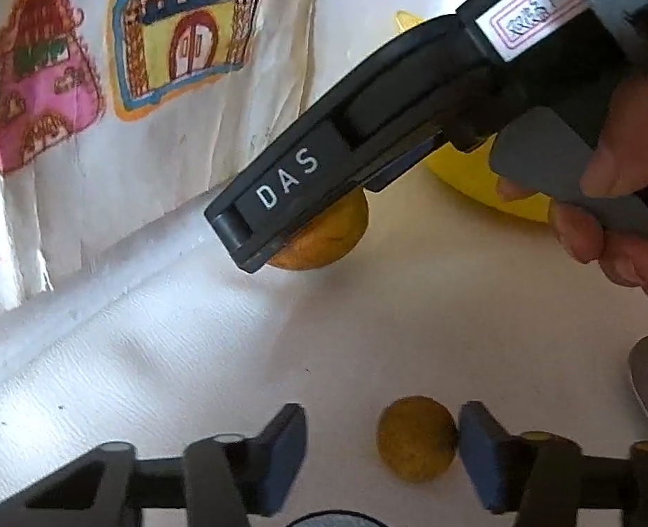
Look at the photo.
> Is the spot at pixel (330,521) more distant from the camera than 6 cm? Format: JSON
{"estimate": true}
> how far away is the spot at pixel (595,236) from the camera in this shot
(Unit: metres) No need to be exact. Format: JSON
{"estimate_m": 0.14}
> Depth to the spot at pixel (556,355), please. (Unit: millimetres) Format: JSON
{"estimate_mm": 218}
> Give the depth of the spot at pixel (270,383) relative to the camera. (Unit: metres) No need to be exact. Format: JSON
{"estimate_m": 0.19}
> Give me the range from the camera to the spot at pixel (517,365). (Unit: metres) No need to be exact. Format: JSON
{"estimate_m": 0.21}
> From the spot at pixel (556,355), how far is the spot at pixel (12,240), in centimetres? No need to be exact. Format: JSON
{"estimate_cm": 22}
